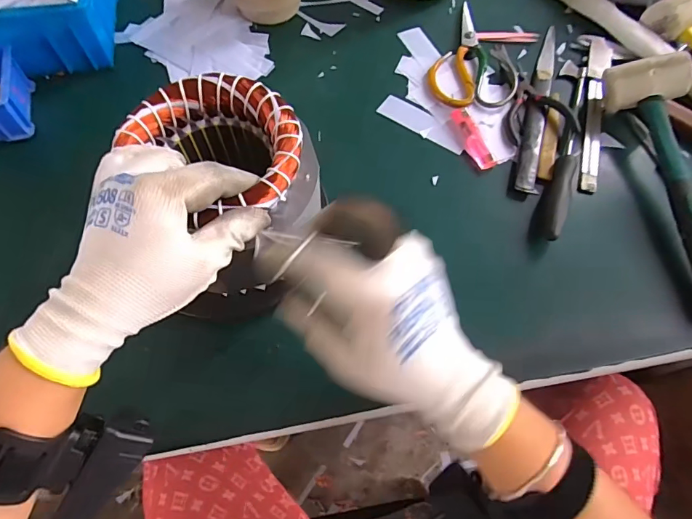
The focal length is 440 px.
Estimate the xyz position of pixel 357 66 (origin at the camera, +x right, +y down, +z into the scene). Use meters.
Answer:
(0.014, -0.239, 0.544)

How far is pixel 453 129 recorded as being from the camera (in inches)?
19.48

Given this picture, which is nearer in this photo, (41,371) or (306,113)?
(41,371)

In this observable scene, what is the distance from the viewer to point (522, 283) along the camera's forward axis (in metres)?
0.43

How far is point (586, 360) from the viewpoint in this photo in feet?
1.30

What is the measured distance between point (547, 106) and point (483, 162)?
4.62 inches

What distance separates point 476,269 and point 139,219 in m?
0.31

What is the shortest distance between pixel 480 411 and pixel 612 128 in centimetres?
44.1

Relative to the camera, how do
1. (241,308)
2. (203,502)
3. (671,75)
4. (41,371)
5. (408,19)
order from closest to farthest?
(41,371), (241,308), (671,75), (203,502), (408,19)

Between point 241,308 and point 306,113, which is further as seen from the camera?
point 306,113

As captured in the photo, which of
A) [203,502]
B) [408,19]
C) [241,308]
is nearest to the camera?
[241,308]

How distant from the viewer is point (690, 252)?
0.42 m

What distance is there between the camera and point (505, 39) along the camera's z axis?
22.11 inches

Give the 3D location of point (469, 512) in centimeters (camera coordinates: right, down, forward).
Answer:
(8.7, 17.7, 30.7)

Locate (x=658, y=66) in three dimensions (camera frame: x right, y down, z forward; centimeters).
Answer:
(32.4, -20.0, 45.4)

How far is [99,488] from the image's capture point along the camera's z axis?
1.01 meters

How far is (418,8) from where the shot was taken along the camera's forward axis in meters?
0.59

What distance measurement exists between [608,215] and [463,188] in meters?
0.15

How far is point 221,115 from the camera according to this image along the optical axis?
35.0 centimetres

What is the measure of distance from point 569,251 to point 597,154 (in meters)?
0.12

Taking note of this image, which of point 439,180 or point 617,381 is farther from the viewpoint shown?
point 617,381

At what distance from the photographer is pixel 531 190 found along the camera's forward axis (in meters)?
0.46

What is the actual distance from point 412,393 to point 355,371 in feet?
0.12
